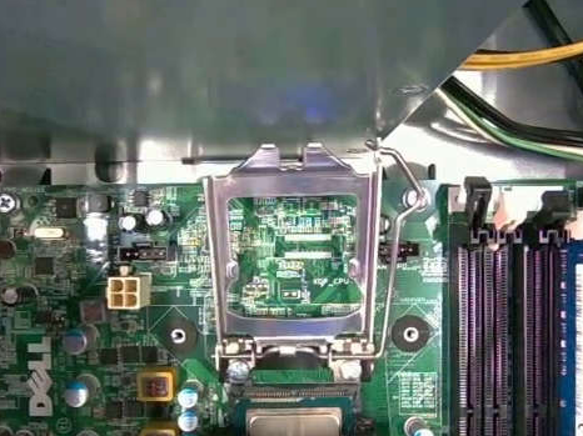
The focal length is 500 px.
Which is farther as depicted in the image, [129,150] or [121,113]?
[129,150]

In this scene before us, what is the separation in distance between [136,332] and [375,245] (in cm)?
8.1

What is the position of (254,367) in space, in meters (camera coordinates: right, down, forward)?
(-0.012, 0.048, 0.155)

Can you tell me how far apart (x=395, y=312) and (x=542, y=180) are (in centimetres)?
6.5

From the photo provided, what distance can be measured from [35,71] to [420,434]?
0.462 feet

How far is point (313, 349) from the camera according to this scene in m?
0.152

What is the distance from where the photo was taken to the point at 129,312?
157 mm

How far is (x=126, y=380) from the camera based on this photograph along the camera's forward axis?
15.5 cm

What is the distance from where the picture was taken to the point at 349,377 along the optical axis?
15.6 centimetres

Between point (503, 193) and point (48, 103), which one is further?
point (503, 193)

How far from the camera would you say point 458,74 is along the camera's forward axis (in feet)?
0.571

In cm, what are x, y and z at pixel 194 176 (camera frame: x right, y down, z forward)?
(-3.2, -1.4, 16.5)

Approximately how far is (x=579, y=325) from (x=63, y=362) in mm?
159

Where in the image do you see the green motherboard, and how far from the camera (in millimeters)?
(55, 321), 156 millimeters

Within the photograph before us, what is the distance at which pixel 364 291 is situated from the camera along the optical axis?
0.146 meters

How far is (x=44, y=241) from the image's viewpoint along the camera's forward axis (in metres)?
0.158

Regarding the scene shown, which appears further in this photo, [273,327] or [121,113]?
[273,327]

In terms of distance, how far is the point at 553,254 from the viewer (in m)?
0.153
